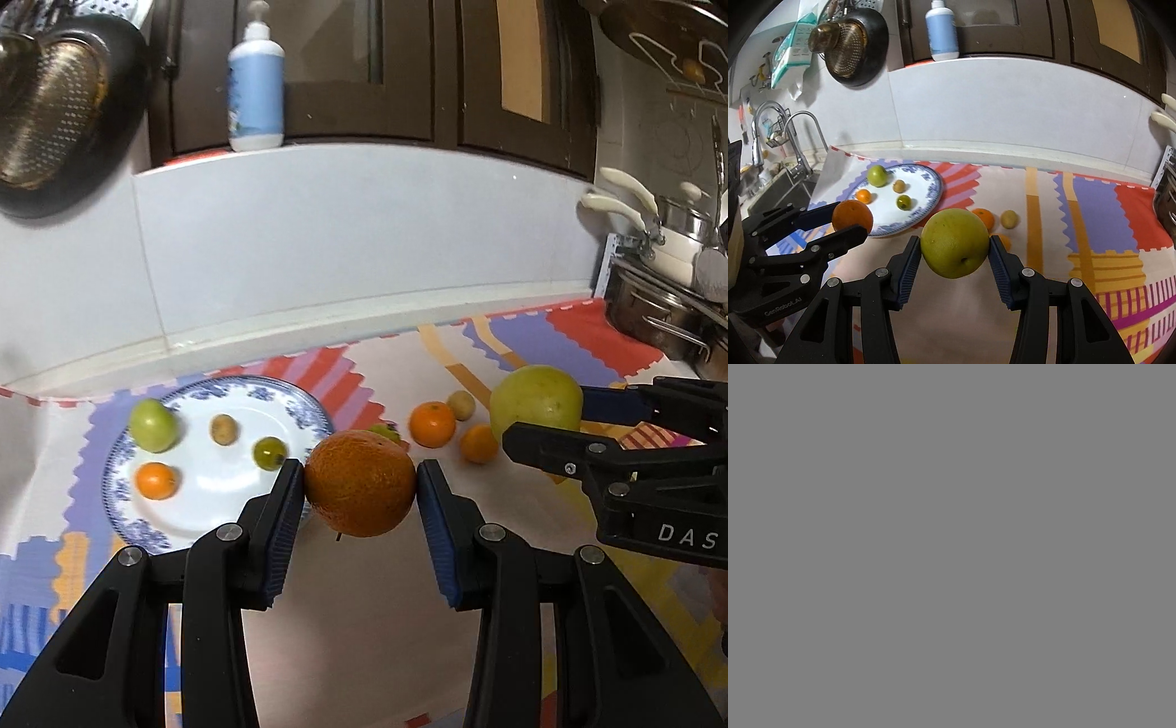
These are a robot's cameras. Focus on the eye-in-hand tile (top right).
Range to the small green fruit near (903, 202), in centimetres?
Estimated at 29.2 centimetres.
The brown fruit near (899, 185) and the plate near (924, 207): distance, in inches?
approx 3.2 inches
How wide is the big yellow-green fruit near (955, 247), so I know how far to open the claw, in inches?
About 1.8 inches.
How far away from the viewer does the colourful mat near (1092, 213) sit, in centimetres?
The camera is 25.0 centimetres from the colourful mat near (1092, 213).
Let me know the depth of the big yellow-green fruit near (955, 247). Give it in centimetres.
Looks like 9.7 centimetres.
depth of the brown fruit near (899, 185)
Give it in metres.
It's about 0.334 metres away.
